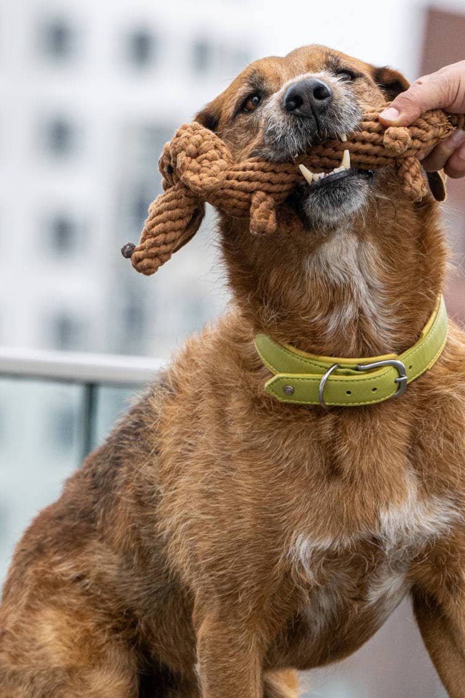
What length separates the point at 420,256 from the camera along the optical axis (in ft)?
19.6

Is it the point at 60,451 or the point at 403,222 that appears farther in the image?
the point at 60,451

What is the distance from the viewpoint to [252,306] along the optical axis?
19.5ft

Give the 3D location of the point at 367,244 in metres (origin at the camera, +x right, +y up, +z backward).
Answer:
(0.20, 0.16, -5.85)

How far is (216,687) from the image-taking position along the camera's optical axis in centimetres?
554

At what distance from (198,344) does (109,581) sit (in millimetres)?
408

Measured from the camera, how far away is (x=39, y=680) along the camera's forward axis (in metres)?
6.02

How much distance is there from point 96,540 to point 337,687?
3.21m

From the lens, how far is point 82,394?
766 centimetres

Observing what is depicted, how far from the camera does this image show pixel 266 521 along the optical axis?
5550 mm

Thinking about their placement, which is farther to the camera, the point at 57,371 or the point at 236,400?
the point at 57,371

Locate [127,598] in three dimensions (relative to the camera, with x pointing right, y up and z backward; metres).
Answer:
(-0.16, -0.39, -6.17)

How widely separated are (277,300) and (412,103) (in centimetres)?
57

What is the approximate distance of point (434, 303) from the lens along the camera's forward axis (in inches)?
233

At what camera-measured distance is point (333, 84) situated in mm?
5998

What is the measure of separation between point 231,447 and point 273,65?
0.94m

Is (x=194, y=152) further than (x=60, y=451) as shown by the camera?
No

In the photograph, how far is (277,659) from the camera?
19.4 feet

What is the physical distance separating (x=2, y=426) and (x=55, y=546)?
1873 mm

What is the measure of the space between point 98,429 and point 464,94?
231 centimetres

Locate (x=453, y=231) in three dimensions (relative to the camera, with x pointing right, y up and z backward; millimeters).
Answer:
(352, 187, -6291)
